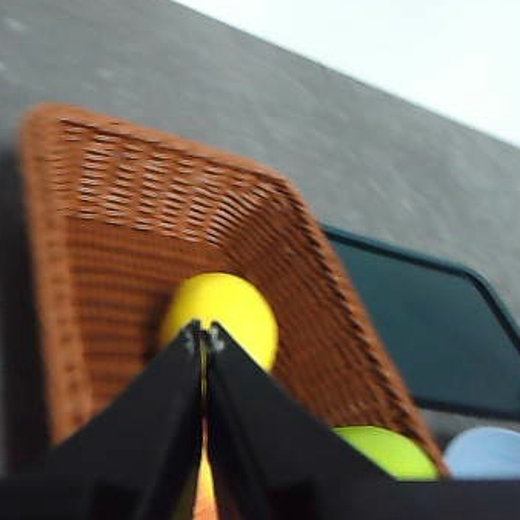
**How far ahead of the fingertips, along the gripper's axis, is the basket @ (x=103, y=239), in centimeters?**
roughly 26.2 cm

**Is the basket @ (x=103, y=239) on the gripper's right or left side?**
left

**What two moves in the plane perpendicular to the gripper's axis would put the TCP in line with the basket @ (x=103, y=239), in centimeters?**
left 5.9 cm, down 9.1 cm

